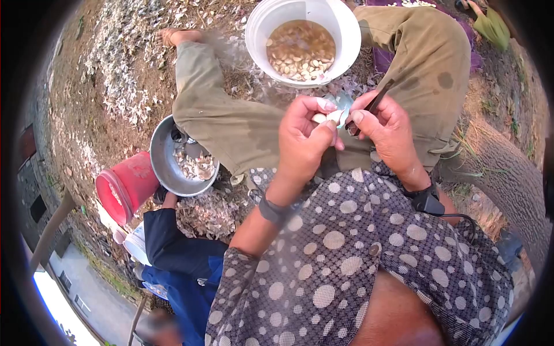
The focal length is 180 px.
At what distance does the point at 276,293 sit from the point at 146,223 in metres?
0.789

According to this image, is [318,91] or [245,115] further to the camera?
[318,91]

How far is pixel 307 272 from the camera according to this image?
0.176m

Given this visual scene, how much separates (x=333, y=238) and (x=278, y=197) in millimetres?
110

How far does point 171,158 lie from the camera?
76.4 centimetres

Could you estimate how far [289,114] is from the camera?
0.754 ft

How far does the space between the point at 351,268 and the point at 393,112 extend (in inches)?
7.82

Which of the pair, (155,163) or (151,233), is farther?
(155,163)

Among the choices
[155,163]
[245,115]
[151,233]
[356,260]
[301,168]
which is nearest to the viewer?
[356,260]

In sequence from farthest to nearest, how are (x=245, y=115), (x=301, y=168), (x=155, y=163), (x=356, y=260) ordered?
1. (x=155, y=163)
2. (x=245, y=115)
3. (x=301, y=168)
4. (x=356, y=260)

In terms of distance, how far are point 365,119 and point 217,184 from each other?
843 mm

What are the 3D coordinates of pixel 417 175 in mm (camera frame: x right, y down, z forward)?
(197, -4, 214)

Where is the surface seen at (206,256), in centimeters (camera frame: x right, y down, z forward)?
(-37.9, 36.8, 71.7)

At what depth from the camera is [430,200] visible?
0.201 meters

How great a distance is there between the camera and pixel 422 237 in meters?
0.158

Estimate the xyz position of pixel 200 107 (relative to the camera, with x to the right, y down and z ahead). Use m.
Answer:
(-0.209, -0.172, 0.372)

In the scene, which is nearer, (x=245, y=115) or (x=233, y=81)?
(x=245, y=115)

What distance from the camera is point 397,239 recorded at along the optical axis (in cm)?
16.8

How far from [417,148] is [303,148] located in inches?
9.15

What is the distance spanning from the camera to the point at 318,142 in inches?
8.45

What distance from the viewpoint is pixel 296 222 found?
0.266m

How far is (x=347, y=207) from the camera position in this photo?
235 mm

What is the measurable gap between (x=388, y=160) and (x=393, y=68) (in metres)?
0.246
